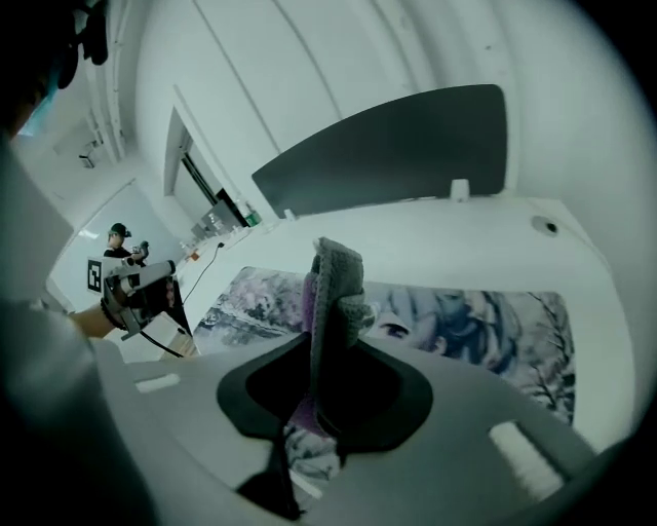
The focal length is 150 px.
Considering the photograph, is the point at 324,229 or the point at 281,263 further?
the point at 324,229

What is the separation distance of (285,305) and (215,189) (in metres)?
1.666

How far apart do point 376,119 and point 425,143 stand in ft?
0.389

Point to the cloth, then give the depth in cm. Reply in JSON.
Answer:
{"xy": [334, 292], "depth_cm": 7.9}

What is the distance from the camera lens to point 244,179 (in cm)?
76.7

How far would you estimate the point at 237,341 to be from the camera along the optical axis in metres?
0.283

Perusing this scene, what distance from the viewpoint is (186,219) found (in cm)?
209.9

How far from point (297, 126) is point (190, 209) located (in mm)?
2476

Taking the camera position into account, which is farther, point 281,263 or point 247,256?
point 247,256

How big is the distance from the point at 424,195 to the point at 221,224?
121.3 centimetres

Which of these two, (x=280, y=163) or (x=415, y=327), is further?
(x=280, y=163)

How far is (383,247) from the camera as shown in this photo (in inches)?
12.36

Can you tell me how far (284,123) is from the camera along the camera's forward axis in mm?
464

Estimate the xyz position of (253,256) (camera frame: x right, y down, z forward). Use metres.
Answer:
(-0.301, -0.004, 0.577)

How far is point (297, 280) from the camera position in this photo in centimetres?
35.1

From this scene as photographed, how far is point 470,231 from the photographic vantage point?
237 mm

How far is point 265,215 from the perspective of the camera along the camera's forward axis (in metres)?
0.929

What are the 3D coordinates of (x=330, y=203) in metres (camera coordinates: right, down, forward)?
(0.003, -0.183, 0.515)
